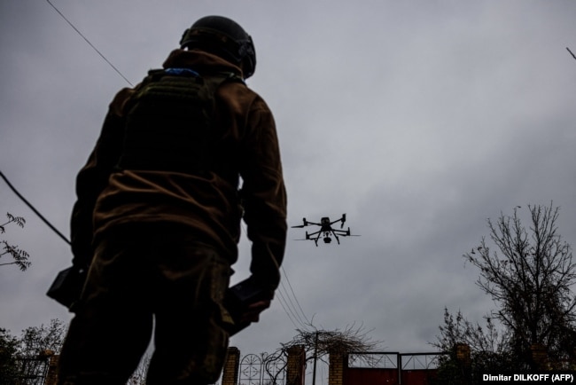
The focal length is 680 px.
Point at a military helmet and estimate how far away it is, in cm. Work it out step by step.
Position in the image: (222, 41)
Opposite edges: (190, 27), (255, 58)
Span in the image = √((255 − 190)² + (58 − 27)²) = 72 px
Real span ≈ 24.5 cm
Distance = focal length × real span ÷ span in the image = 680 × 24.5 ÷ 72 = 231.4 cm
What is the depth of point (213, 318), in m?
1.80
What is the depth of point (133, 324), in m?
1.83
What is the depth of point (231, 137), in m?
2.03
